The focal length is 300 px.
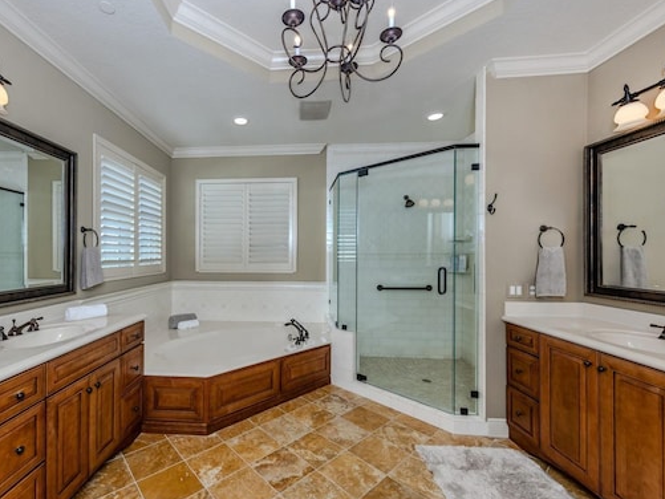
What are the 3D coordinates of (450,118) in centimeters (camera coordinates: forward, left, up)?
(307, -113, 126)

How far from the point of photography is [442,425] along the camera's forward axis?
2329mm

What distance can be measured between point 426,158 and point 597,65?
4.01ft

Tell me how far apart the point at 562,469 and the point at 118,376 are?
275 cm

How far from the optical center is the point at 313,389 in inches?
114

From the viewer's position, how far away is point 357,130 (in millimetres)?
3277

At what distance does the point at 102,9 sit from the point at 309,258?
8.95 feet

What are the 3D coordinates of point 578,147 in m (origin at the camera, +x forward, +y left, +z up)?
(2.28, -1.72, 0.71)

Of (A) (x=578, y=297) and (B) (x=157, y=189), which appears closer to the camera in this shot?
(A) (x=578, y=297)

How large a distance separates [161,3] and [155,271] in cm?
254

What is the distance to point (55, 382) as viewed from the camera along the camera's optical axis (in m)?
1.34

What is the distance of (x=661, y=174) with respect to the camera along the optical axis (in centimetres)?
190

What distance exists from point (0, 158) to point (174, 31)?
1.23m

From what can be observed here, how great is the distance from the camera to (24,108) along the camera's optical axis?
1755 millimetres

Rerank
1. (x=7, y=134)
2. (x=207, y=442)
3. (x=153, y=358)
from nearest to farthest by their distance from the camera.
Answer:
(x=7, y=134) < (x=207, y=442) < (x=153, y=358)

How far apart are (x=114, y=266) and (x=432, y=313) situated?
314cm

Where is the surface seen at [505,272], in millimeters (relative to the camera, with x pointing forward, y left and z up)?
(2284, -1243, -179)

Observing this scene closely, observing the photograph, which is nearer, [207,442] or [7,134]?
[7,134]

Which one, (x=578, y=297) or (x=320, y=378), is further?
(x=320, y=378)

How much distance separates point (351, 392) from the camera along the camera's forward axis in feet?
9.53

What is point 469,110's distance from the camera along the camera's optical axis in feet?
9.56

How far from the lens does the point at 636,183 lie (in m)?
2.01

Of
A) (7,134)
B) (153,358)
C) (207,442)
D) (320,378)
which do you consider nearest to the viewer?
(7,134)
